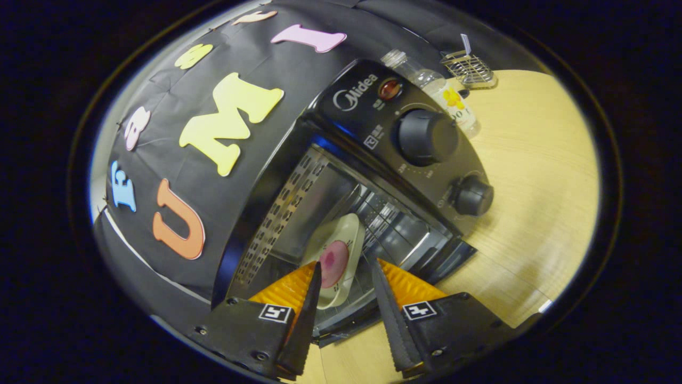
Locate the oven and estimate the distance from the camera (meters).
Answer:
[351,115], 0.074 meters

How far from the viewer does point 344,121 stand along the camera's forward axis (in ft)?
0.24

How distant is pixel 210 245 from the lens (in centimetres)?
46.5

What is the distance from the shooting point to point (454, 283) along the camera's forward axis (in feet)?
0.37

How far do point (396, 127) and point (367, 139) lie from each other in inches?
0.76

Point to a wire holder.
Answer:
(469, 66)

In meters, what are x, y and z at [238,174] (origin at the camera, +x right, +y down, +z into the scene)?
(-0.316, -0.074, 0.463)

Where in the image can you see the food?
[333, 261]

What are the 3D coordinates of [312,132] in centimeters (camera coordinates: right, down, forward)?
(-1.5, -3.7, 8.3)

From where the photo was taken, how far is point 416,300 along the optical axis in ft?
0.24

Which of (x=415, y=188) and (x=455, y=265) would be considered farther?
(x=455, y=265)

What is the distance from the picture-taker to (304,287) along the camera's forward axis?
0.306ft

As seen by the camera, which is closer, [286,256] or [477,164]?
[477,164]

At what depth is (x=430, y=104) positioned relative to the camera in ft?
0.27

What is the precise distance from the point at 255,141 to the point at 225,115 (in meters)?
0.18

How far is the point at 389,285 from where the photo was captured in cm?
9.3

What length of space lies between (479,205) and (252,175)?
533 mm

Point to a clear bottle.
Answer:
(447, 101)

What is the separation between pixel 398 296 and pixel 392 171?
0.08m

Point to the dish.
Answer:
(349, 230)

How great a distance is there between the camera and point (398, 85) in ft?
0.24

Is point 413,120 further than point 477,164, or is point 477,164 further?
point 477,164
